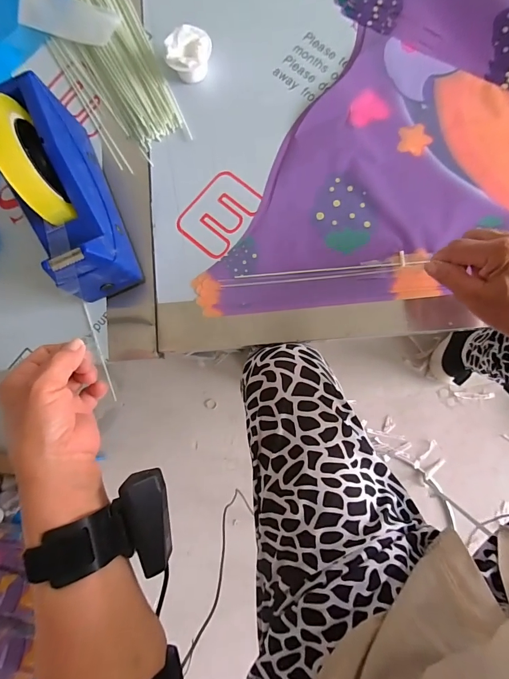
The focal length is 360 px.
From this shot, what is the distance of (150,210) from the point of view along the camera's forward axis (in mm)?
419

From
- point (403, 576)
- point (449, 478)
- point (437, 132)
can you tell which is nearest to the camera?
point (403, 576)

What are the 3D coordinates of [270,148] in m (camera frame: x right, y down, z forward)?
(0.018, -0.223, 0.414)

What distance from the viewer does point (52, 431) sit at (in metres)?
0.253

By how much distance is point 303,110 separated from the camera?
416 millimetres

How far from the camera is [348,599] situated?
299mm

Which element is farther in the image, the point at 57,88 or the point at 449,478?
the point at 449,478

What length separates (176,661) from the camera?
257mm

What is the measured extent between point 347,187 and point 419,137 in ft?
0.322

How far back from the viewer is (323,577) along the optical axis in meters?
0.305

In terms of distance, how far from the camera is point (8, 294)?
0.451m

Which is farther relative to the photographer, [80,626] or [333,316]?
[333,316]

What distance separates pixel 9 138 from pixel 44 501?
0.294 metres

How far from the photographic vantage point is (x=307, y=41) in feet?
1.390

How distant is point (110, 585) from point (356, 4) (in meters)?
0.631

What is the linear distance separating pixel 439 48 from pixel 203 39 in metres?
0.271

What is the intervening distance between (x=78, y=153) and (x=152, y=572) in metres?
0.397

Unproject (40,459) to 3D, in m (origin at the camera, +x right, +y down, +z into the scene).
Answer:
(-0.147, 0.083, 0.245)

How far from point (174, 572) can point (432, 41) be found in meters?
1.041

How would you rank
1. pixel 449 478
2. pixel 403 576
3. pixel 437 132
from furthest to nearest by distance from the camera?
1. pixel 449 478
2. pixel 437 132
3. pixel 403 576

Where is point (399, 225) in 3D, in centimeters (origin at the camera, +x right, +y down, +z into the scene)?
(16.1, -12.7, 39.7)

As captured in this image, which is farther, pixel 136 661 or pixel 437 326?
pixel 437 326

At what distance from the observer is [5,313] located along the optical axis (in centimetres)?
45.0
